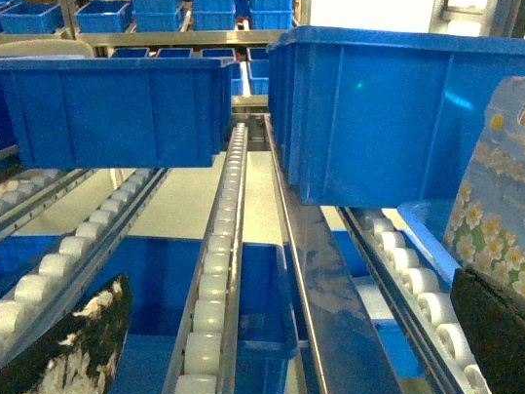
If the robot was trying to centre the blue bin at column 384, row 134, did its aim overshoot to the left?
Yes
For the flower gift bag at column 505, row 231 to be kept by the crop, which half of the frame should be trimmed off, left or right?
Left
